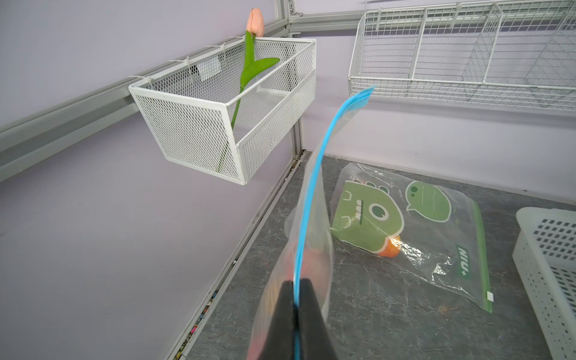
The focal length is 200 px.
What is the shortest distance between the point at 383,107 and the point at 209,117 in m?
0.550

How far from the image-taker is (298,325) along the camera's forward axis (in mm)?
71

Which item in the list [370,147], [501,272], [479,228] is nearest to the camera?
[501,272]

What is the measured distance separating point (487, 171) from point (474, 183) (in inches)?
2.04

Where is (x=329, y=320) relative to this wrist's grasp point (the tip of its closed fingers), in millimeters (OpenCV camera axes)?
(75, 206, 292)

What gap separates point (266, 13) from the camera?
0.461 metres

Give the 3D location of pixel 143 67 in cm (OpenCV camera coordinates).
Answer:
(-20.4, -14.3, 27.9)

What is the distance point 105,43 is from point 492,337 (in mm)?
709

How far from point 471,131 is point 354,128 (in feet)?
0.999

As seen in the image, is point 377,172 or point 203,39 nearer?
point 203,39

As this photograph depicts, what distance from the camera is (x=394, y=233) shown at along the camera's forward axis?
42.4 centimetres

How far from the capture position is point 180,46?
0.319 meters

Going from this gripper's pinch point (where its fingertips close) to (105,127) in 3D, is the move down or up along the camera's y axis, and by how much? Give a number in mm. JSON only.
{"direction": "up", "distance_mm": 106}

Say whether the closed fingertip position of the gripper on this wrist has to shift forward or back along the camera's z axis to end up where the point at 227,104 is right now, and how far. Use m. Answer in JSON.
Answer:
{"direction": "forward", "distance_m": 0.102}

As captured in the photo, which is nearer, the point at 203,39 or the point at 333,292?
the point at 203,39

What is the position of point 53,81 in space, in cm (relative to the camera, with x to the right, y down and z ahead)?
(-25.0, -9.5, 21.2)

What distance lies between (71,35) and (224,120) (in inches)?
7.74

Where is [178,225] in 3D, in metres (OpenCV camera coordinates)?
(-0.220, 0.089, 0.398)

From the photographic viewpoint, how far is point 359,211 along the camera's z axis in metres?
0.459

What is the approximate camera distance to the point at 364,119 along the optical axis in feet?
2.121

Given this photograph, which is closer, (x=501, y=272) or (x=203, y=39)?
(x=203, y=39)

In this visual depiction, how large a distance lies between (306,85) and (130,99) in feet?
0.844

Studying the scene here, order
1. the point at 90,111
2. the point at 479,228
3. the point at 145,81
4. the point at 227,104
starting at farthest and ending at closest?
1. the point at 479,228
2. the point at 145,81
3. the point at 90,111
4. the point at 227,104

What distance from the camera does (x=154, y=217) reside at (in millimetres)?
351

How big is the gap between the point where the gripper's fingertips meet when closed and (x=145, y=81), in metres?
0.290

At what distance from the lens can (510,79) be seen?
0.437 meters

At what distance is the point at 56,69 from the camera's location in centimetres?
21.3
